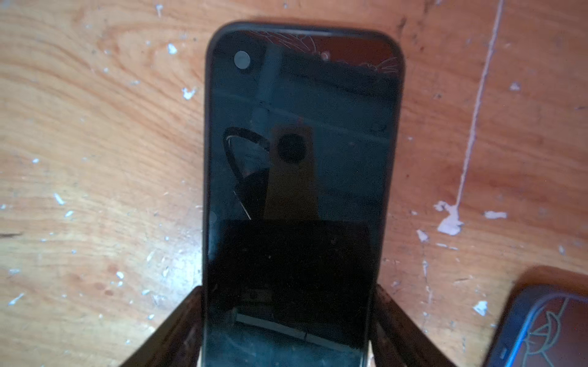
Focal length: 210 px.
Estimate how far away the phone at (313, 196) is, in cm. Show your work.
Physical span ≈ 8.0 cm
Opposite edges: (204, 194), (387, 199)
Span in the image = sqrt((387 - 204)^2 + (199 - 194)^2) = 183 px
Depth = focal length * physical span / span in the image = 210 * 8.0 / 183 = 9.2 cm
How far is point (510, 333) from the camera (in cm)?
9.4
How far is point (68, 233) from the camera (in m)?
0.096
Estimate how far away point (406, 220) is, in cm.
9.5
